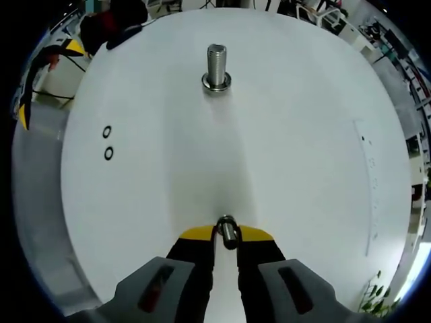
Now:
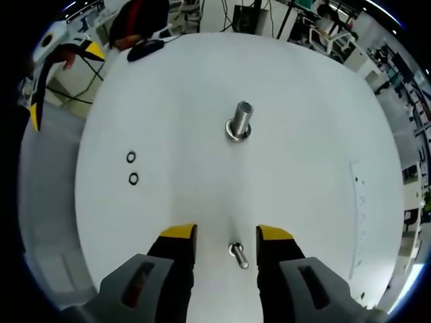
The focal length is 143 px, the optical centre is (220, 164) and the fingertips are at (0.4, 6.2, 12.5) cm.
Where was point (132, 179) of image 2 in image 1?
[107, 154]
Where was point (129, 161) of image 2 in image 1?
[105, 136]
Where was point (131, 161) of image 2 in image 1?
[107, 136]
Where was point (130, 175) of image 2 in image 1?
[106, 150]
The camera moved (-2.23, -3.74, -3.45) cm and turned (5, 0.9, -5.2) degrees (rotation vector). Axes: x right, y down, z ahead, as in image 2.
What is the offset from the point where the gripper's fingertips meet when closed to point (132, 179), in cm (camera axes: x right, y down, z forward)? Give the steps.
Same point in image 1: (107, 154)
Lens distortion: too large to triangulate
Depth by eye ≈ 18.4 cm
Right of the camera ≈ -13.2 cm
Down from the camera ≈ 2.2 cm
Offset = (right, down, depth) - fingertips = (-13.2, 2.2, 18.4) - (0.4, 6.2, 12.5) = (-13.6, -4.0, 5.9) cm
Is that point where the fingertips would close? no
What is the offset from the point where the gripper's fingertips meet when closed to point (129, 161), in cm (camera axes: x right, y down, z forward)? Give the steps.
Same point in image 1: (105, 136)
Lens distortion: too large to triangulate
Depth by eye ≈ 19.0 cm
Right of the camera ≈ -14.1 cm
Down from the camera ≈ -0.5 cm
Offset = (right, down, depth) - fingertips = (-14.1, -0.5, 19.0) - (0.4, 6.2, 12.5) = (-14.5, -6.7, 6.5) cm
Is that point where the fingertips would close? no
